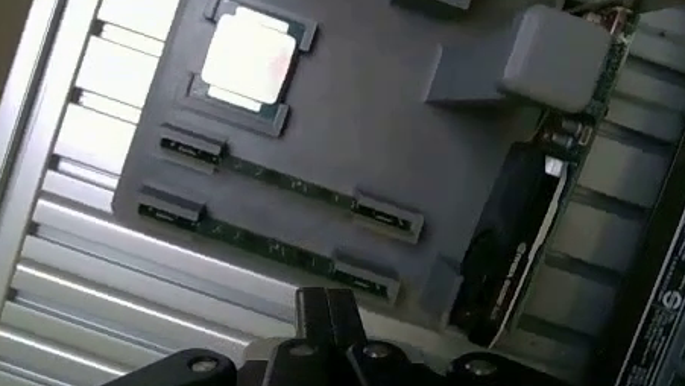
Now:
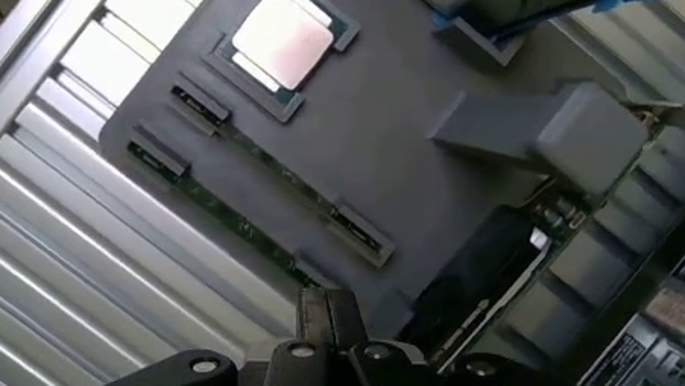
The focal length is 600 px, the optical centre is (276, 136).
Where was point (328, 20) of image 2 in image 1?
[285, 26]
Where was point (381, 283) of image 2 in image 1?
[425, 256]
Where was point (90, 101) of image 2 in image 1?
[93, 178]
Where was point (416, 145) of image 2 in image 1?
[414, 112]
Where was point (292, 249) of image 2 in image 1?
[328, 253]
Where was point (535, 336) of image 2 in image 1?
[595, 256]
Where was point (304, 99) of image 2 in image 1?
[289, 108]
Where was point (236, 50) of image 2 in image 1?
[209, 85]
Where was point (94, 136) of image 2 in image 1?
[108, 209]
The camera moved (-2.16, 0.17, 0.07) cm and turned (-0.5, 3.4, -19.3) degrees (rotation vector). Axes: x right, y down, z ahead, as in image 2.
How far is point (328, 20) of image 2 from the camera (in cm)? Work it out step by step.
Match in image 1: (285, 26)
Lens distortion: small
With the camera's turn undone = (285, 26) rotated by (0.5, -3.4, 19.3) degrees = (287, 24)
Shift in x = 287 - 328 = -41 px
Pixels from centre = 287 - 276 = 11 px
Depth = (focal length * move right - pixels from centre * move ahead) / shift = (600 * (-2.16) - 11 * 0.07) / (-41) = (-1296 - 0.77) / (-41) = -1296.77 / (-41) = 31.6 cm
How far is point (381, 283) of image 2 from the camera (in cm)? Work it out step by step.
Match in image 1: (425, 256)
Lens distortion: small
With the camera's turn undone = (425, 256) rotated by (0.5, -3.4, 19.3) degrees = (342, 285)
Shift in x = 342 - 381 = -39 px
Pixels from centre = 342 - 276 = 66 px
Depth = (focal length * move right - pixels from centre * move ahead) / shift = (600 * (-2.16) - 66 * 0.07) / (-39) = (-1296 - 4.62) / (-39) = -1300.62 / (-39) = 33.3 cm
